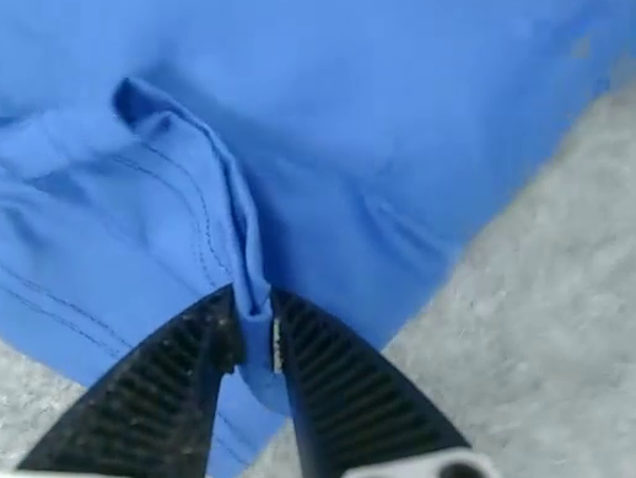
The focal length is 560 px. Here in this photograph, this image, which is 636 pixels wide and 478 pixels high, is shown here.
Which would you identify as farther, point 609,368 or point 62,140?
point 609,368

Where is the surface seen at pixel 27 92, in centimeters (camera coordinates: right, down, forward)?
(-7.8, -3.9, 14.6)

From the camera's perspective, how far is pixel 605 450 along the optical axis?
0.728 ft

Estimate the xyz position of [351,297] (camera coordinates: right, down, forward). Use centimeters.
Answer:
(1.0, 1.8, 17.5)

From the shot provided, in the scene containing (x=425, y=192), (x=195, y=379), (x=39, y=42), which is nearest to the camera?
(x=195, y=379)

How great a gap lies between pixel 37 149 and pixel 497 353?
160 mm

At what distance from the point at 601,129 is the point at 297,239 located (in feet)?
0.322

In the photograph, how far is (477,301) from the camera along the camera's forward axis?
7.51 inches

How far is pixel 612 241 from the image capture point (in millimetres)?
189

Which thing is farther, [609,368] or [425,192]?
[609,368]

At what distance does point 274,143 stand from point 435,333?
0.086 metres

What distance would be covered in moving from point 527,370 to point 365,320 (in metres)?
0.068

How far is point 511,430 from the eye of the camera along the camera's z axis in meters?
0.212

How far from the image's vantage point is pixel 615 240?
190 millimetres

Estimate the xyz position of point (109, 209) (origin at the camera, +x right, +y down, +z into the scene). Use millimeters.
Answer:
(-59, -8, 155)

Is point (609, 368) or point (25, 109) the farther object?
point (609, 368)

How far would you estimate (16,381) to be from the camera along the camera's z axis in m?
0.178

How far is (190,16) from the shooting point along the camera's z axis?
146 millimetres

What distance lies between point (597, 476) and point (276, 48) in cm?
20.2

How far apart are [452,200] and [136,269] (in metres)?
0.096

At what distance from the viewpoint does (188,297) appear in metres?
0.162

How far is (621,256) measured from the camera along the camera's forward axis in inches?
7.56

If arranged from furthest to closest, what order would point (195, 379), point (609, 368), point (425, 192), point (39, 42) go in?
point (609, 368) > point (425, 192) > point (39, 42) > point (195, 379)
